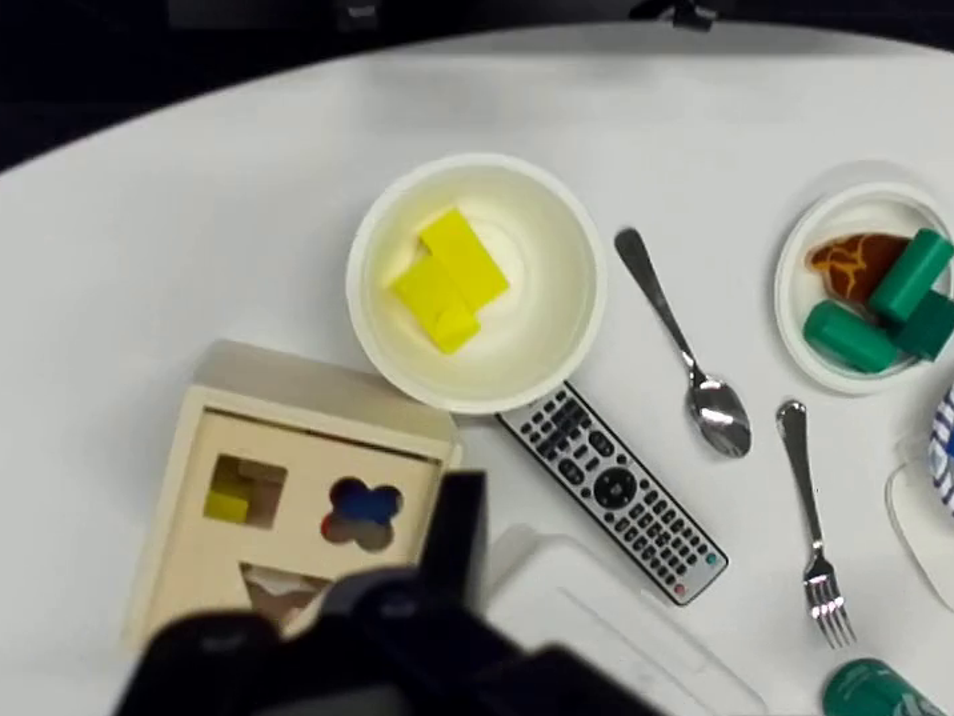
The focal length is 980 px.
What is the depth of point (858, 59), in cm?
65.8
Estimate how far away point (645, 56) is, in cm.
62.4
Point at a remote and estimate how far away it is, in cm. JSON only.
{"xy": [576, 446], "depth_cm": 64.6}
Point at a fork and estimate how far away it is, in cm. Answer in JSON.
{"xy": [825, 599], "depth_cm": 72.9}
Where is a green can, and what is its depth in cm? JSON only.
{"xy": [872, 696], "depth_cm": 71.5}
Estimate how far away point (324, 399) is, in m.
0.515
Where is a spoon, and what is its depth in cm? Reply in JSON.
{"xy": [712, 403], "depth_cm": 67.1}
